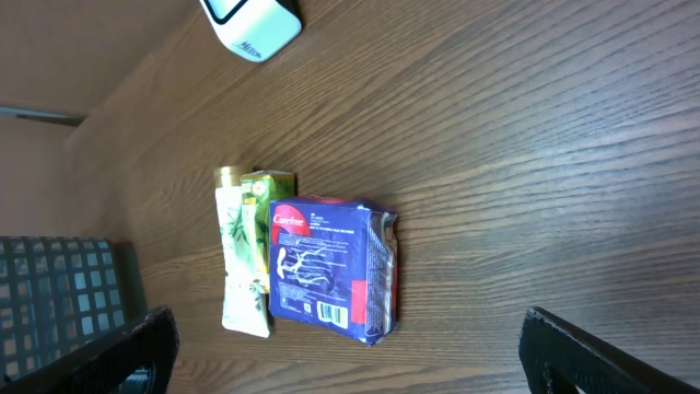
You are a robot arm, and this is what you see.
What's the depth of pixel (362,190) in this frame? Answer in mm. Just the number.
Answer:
366
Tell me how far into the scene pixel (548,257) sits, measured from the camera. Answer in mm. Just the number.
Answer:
266
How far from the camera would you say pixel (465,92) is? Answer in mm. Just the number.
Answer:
305
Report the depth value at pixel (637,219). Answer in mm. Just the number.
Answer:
236
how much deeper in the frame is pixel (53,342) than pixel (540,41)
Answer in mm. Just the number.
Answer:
253
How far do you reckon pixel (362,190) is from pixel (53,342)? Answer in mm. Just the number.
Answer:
530
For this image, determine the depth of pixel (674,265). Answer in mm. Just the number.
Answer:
225
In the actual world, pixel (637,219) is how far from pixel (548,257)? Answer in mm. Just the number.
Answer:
61
